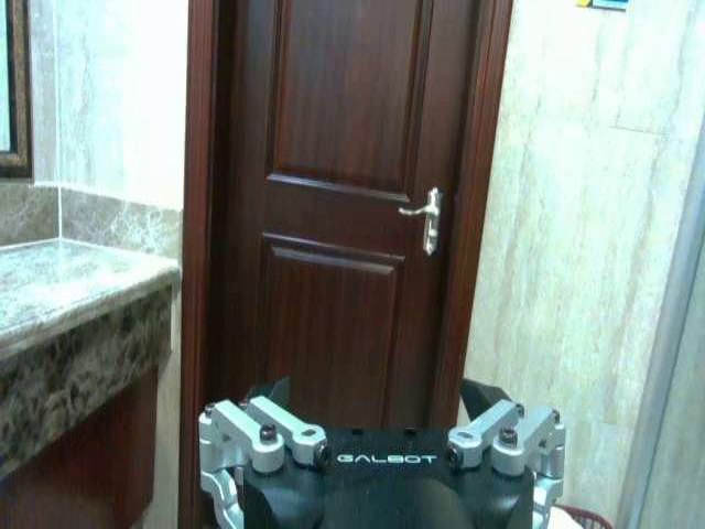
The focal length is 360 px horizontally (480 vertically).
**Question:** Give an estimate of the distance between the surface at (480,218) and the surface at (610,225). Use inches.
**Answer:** 13.7

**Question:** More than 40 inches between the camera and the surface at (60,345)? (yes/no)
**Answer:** no

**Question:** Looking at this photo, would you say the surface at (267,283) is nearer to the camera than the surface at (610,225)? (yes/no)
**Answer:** no

